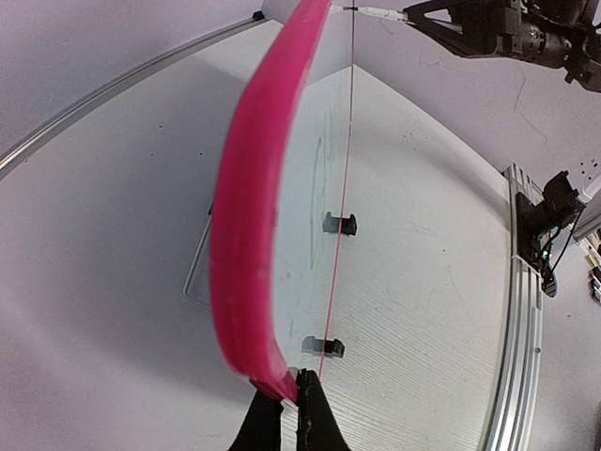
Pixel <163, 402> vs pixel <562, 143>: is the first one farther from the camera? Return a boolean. false
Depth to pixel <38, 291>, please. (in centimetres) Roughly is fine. 25 cm
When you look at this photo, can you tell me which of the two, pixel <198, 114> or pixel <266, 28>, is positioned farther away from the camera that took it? pixel <266, 28>
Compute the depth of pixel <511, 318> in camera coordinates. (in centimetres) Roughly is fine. 43 cm
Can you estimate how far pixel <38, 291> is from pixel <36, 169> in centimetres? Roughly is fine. 16 cm
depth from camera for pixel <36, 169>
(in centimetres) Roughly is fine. 31 cm
